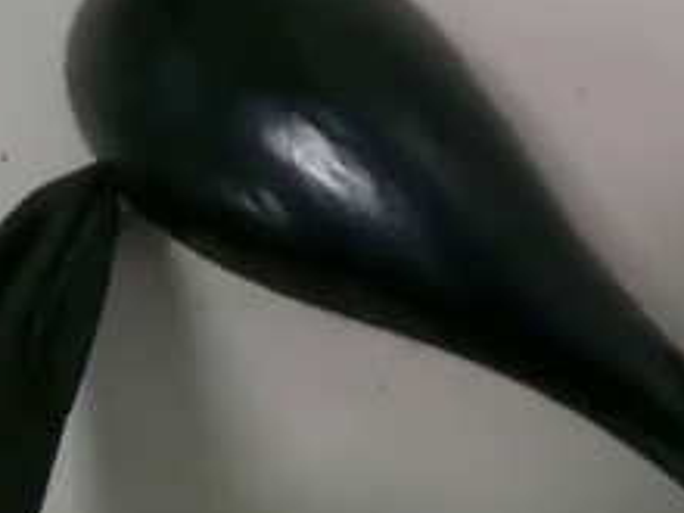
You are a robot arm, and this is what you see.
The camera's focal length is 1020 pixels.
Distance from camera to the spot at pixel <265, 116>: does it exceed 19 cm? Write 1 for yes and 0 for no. 0
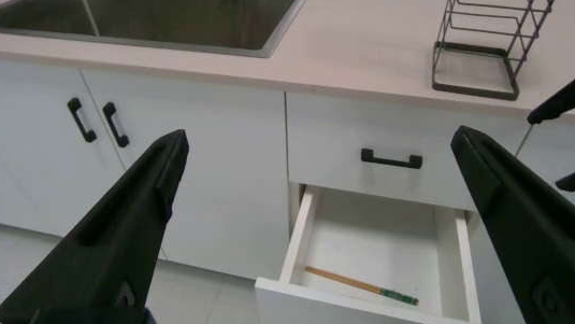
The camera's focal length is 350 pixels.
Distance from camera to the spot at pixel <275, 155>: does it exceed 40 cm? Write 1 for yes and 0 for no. 1
